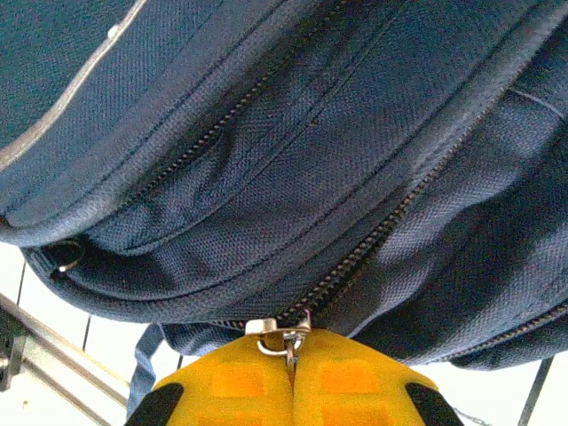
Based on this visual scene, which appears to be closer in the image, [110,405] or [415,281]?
[415,281]

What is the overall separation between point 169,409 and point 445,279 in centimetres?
9.4

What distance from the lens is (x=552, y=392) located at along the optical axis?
163mm

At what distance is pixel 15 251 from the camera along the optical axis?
1.114 ft

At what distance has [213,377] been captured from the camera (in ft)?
0.220

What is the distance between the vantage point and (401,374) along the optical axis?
6.5 cm

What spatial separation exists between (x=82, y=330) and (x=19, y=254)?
10.9 cm

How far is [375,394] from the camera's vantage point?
0.196ft

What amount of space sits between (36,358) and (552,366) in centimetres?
40.0

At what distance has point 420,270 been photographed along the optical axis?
11.2cm

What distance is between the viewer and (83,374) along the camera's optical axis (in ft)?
0.985

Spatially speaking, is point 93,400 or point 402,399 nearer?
point 402,399

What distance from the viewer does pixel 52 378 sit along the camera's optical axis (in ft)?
1.043

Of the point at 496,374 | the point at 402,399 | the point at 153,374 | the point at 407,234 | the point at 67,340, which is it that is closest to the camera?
the point at 402,399

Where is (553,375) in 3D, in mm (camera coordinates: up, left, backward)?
(-75, -126, -163)

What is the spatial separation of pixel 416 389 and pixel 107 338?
291 mm

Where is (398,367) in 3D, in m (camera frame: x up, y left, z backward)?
(-0.029, -0.022, -0.067)
